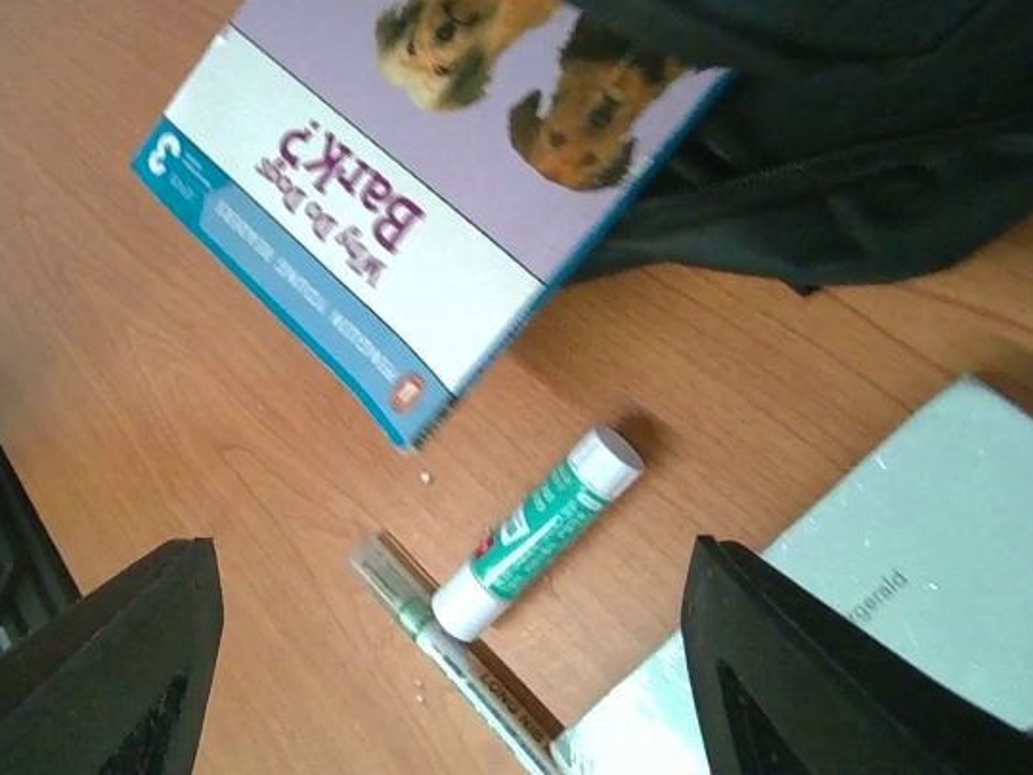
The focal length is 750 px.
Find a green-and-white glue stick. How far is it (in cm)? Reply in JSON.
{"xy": [515, 553], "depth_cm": 22.9}
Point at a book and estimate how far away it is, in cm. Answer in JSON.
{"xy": [410, 134], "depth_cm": 22.8}
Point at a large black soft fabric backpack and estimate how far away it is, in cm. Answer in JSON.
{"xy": [877, 171], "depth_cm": 17.9}
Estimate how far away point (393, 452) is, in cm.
28.5
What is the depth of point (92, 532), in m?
0.392
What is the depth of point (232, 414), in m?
0.342
